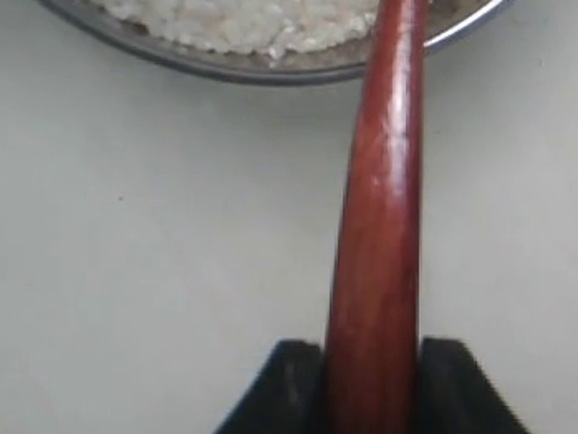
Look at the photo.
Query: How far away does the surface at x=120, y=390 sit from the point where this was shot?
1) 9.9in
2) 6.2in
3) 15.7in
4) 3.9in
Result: 1)
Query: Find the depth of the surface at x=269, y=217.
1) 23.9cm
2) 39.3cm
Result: 1)
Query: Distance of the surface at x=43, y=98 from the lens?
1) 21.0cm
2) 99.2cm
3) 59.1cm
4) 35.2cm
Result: 1)
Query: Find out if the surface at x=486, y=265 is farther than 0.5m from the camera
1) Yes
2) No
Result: 2)
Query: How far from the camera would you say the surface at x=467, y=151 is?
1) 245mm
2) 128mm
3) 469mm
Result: 1)
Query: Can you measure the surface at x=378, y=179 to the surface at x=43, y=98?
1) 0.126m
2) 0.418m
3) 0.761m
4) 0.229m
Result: 1)
